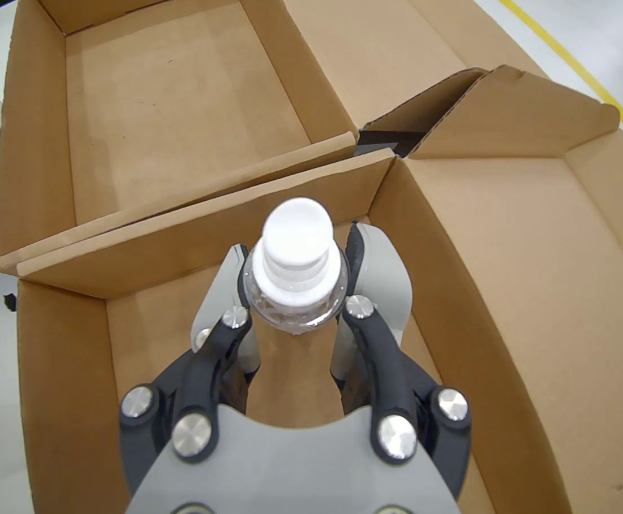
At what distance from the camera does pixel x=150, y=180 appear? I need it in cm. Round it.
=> about 22 cm
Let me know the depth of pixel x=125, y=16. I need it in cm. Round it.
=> about 28 cm
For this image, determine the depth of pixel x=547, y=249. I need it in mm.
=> about 162 mm
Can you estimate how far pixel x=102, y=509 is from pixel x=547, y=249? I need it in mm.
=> about 292 mm
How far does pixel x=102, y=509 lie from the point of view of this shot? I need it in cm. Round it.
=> about 13 cm
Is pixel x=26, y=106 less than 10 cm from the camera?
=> no
